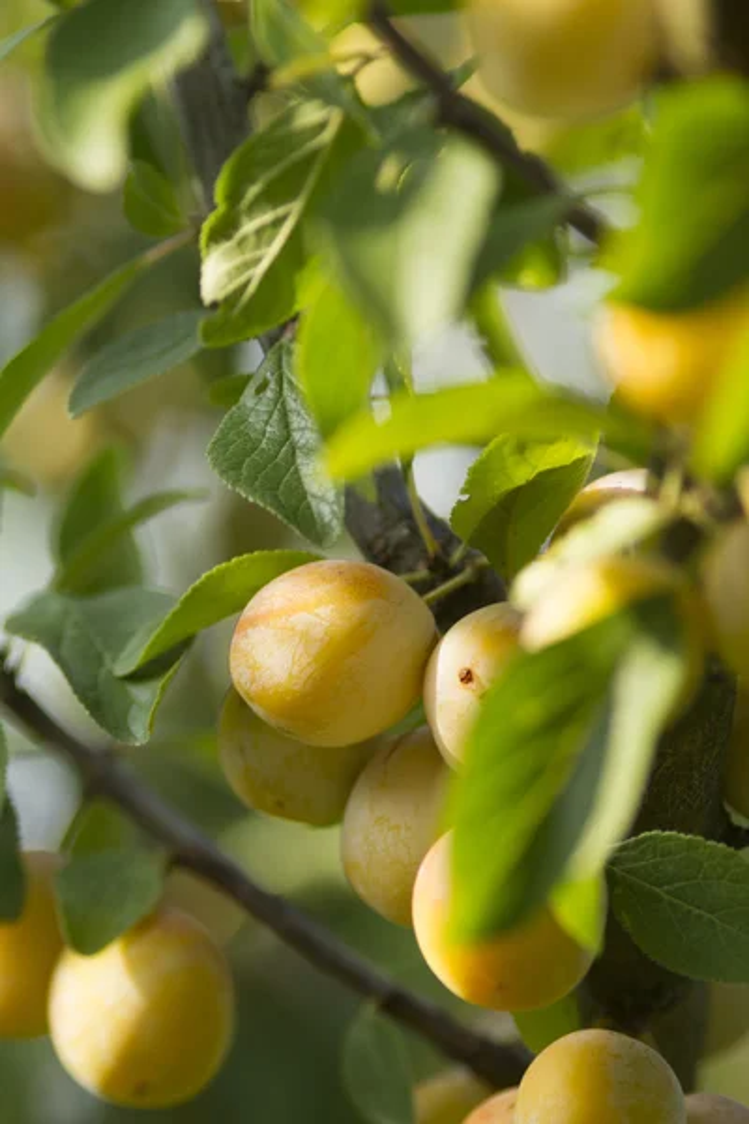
Question: What's the straight distance from the glossy fruit skin at (332,652) over to the spot at pixel (588,692) (mm)? Answer in a sentence.
Answer: I'd say 81 millimetres.

Question: What distance is the glossy fruit skin at (332,652) from the camera at (mm)? Tell me briefly.
Answer: Roughly 332 millimetres from the viewpoint.

Question: Which is closer: the spot at pixel (553,961), the spot at pixel (588,692)? Answer in a sentence.
Answer: It looks like the spot at pixel (588,692) is nearer.

Question: the depth at the spot at pixel (107,883) (mm)? Answer in a sentence.
Answer: The depth is 436 millimetres.

